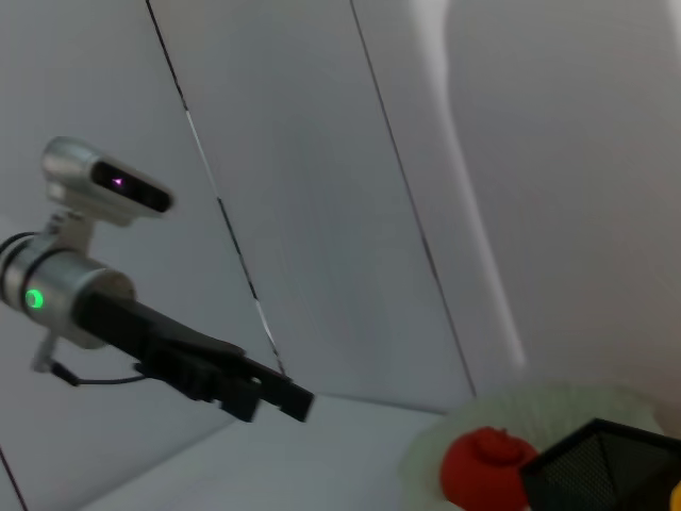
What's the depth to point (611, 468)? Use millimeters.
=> 417 mm
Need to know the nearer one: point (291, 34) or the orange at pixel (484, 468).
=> the orange at pixel (484, 468)
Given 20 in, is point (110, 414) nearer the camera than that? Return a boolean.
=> false
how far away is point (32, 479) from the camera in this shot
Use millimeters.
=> 843 mm
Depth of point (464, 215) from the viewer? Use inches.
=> 25.1 in
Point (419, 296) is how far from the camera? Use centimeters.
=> 72.7 cm
